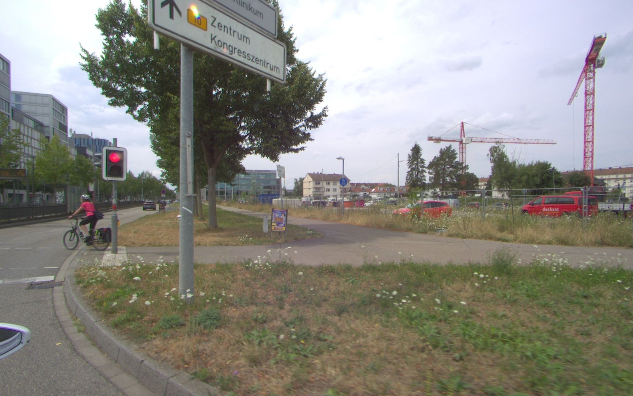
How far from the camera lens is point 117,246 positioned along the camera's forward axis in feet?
33.4

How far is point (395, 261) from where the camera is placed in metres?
8.64

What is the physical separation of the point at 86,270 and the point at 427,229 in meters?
12.8

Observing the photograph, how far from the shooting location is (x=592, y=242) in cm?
1066

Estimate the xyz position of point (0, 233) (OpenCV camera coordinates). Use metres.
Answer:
(-15.35, 1.36, 15.71)

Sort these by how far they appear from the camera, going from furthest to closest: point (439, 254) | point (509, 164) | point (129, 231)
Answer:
1. point (509, 164)
2. point (129, 231)
3. point (439, 254)

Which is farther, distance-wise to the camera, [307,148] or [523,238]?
[307,148]

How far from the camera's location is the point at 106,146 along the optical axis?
967cm

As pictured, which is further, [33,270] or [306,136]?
[306,136]

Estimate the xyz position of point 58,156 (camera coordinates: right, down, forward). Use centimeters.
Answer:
(-2362, -417, 2955)

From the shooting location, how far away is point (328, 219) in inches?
960

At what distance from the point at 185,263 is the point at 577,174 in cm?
7921

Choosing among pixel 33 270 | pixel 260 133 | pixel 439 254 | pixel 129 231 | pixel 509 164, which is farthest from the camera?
pixel 509 164

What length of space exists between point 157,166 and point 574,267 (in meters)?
36.1

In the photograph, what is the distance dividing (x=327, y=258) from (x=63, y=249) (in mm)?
8933

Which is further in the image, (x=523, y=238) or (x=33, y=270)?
(x=523, y=238)

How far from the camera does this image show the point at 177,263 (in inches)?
296

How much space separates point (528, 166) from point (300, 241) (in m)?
64.4

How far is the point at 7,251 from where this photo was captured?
1001 centimetres

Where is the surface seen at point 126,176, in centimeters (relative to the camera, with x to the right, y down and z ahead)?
(-594, -84, 1007)

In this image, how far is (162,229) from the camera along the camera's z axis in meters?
17.2

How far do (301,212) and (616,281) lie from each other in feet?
85.0

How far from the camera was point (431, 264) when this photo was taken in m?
7.25
